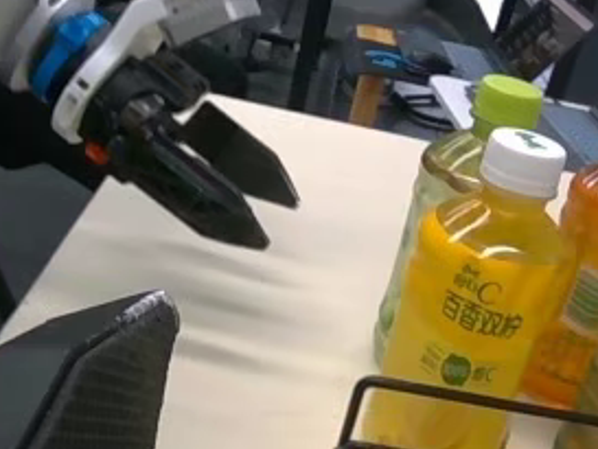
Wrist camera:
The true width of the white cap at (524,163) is 1 inch.
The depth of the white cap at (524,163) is 13 inches.
